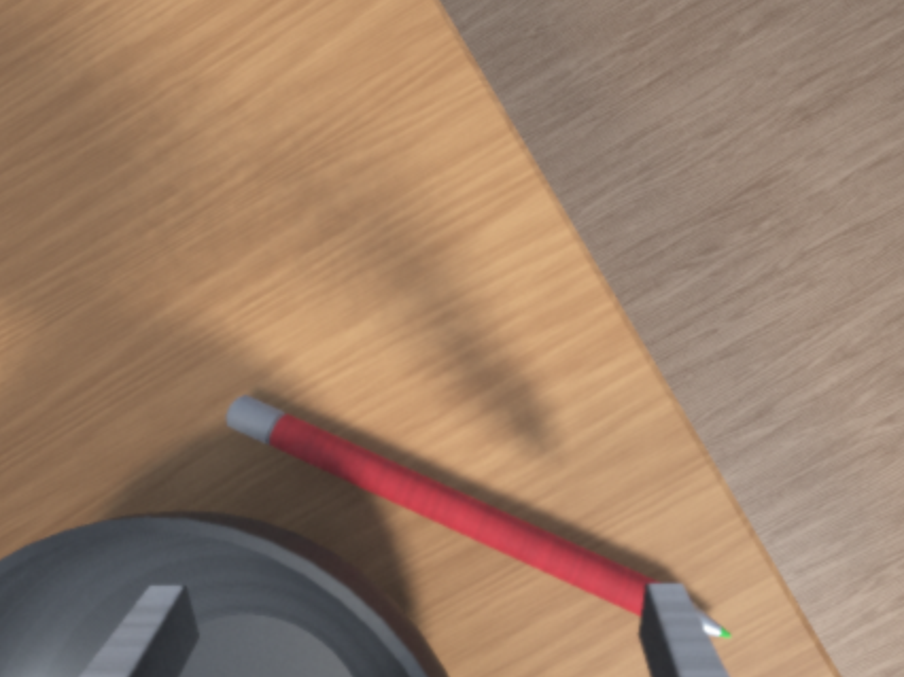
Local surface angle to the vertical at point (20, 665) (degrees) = 44
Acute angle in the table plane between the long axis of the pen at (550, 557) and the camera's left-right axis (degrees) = 23
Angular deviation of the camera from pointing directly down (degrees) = 10
